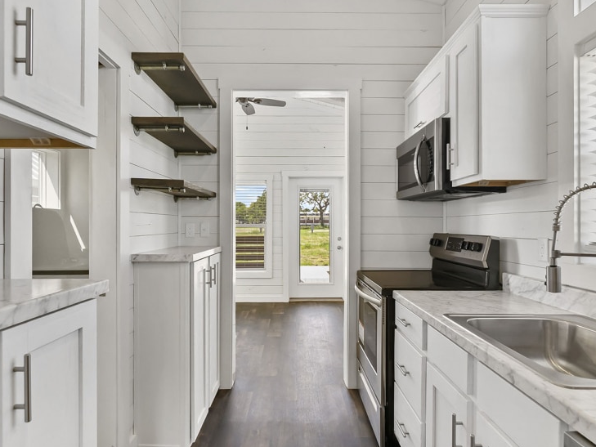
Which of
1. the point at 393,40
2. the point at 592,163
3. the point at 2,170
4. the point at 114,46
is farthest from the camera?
the point at 393,40

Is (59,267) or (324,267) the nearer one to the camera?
(59,267)

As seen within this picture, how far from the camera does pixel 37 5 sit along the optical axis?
3.20 feet

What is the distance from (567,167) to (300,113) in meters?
4.77

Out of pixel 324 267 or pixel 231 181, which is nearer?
pixel 231 181

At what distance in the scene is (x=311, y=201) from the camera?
634cm

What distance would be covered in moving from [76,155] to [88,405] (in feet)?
6.73

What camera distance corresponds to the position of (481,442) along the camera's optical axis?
1.17 metres

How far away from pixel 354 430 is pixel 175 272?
57.1 inches

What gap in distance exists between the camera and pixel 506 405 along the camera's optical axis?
1025 mm

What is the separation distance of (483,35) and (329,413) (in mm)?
2374

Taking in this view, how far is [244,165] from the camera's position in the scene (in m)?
6.19

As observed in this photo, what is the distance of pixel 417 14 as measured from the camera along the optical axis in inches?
120

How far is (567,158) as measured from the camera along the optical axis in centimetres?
165

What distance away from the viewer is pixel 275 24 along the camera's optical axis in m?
3.04

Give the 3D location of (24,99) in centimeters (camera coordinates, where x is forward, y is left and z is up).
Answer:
(92, 63, 29)

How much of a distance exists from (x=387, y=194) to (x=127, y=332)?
2.01 metres

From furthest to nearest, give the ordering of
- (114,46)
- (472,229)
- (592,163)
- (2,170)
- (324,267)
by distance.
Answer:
(324,267) > (472,229) > (114,46) > (592,163) > (2,170)

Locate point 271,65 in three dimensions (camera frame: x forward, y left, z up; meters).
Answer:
(3.04, 0.20, 1.20)

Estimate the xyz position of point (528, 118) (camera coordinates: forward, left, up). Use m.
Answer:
(1.83, -1.07, 0.49)

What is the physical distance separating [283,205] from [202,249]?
12.0 ft

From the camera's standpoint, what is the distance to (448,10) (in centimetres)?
296

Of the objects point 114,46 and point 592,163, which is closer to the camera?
point 592,163
